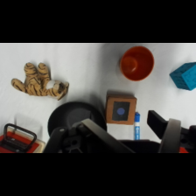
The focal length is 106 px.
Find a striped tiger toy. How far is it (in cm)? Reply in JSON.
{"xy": [39, 83], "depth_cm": 28.9}
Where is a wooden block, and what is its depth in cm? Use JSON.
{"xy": [121, 109], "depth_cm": 32.2}
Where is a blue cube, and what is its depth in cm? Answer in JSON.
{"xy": [185, 76], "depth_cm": 28.1}
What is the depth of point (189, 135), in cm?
9.8
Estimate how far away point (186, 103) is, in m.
0.35
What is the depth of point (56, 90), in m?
0.30
